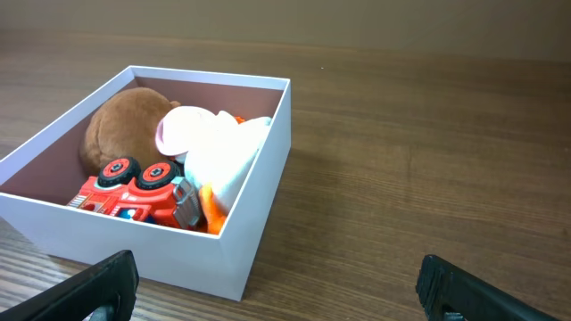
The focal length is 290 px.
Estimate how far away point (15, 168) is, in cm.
22.5
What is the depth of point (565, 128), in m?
0.372
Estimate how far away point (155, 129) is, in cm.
28.5
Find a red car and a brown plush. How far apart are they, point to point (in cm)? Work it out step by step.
Red car: at (152, 196), depth ~ 21.8 cm
Brown plush: at (119, 134), depth ~ 26.4 cm
Difference across the image ~ 7.2 cm
Depth difference = 26.4 - 21.8 = 4.6 cm
Straight-line distance = sqrt(difference across the image**2 + depth difference**2) = sqrt(7.2**2 + 4.6**2) = 8.5 cm
